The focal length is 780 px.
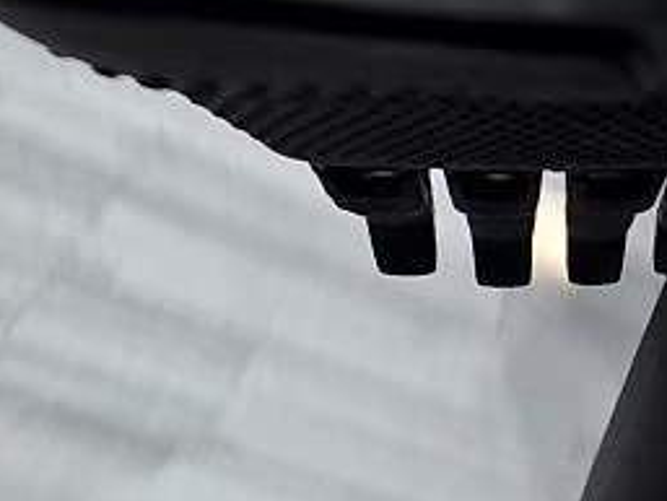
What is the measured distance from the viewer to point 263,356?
2.499 ft

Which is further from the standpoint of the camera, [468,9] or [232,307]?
[232,307]

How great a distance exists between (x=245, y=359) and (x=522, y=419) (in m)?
0.275

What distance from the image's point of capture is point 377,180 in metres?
0.124

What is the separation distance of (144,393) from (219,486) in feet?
0.339

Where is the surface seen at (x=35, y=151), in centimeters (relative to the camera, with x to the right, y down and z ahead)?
(-26.4, -8.5, 86.1)

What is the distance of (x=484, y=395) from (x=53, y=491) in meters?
0.380

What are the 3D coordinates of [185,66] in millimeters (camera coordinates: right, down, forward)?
(-11, -14, 70)

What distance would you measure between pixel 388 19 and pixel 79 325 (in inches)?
28.65

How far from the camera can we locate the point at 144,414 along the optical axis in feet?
2.310

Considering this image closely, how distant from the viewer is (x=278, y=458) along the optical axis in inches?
27.50

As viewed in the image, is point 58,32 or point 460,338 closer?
point 58,32

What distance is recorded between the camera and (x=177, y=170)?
2.911 feet

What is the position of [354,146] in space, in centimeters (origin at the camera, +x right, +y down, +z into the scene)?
(0.3, -1.1, 9.3)

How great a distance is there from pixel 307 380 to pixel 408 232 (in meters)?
0.613

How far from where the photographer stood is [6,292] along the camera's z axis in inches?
29.84

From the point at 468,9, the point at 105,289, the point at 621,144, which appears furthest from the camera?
the point at 105,289

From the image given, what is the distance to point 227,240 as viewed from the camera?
2.775ft

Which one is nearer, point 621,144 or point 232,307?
point 621,144

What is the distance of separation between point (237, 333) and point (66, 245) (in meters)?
0.163

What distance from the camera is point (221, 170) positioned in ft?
2.975

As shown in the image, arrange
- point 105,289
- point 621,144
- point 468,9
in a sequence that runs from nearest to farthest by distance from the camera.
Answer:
point 468,9 < point 621,144 < point 105,289

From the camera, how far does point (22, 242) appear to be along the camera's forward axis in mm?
793
